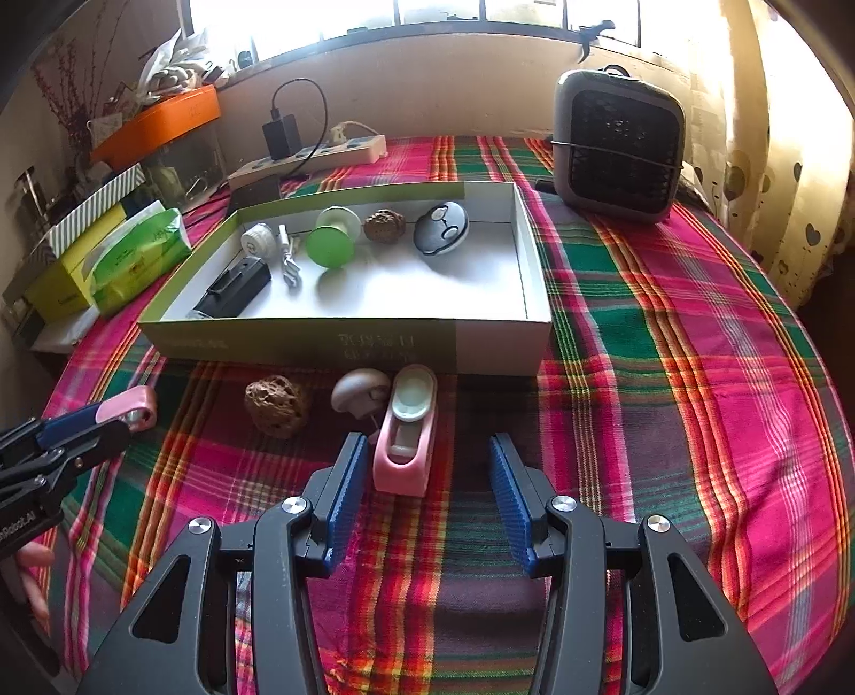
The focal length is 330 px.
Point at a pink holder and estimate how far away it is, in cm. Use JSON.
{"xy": [405, 442], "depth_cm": 11.3}
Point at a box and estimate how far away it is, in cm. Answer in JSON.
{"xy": [346, 324], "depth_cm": 13.2}
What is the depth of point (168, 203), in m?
0.399
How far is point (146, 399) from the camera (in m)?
0.137
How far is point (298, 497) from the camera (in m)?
0.077
